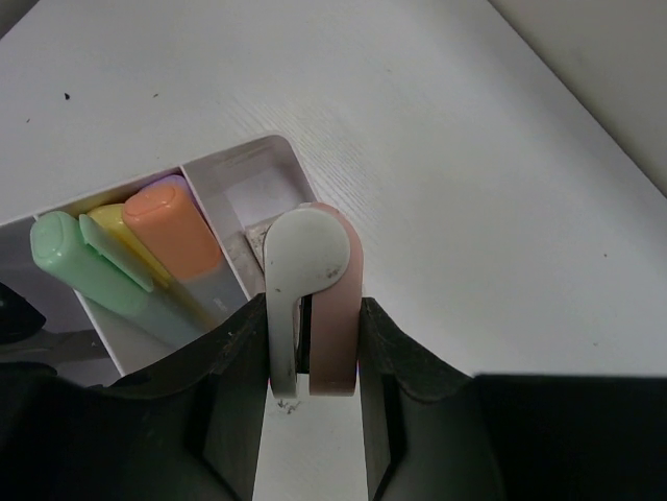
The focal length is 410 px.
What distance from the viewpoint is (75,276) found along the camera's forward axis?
13.4 centimetres

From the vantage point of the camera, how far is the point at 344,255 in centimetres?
11.7

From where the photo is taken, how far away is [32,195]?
250mm

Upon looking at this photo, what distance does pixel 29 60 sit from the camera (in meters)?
0.246

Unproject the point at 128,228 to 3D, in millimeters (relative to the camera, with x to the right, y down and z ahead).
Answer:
(-71, -10, 143)

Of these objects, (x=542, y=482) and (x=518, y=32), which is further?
(x=518, y=32)

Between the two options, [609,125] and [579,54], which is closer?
[579,54]

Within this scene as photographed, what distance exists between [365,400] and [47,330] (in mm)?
141

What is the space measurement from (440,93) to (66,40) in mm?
237

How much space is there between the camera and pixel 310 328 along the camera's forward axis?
13.1 cm

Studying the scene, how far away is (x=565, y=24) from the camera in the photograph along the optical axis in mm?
239

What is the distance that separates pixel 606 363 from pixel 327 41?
0.957ft

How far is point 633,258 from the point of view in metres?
0.283

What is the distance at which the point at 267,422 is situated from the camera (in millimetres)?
268

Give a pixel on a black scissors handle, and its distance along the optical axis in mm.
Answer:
(16, 313), 154 mm

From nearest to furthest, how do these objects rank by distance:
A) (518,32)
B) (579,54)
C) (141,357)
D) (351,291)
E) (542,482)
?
(542,482), (351,291), (141,357), (579,54), (518,32)

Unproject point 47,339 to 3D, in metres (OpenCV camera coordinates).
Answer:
(-0.117, 0.034, 0.167)

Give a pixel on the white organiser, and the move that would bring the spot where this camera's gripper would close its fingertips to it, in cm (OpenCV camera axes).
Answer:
(238,154), offset (-3.9, -6.6, 4.7)

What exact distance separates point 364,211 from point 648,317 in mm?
218
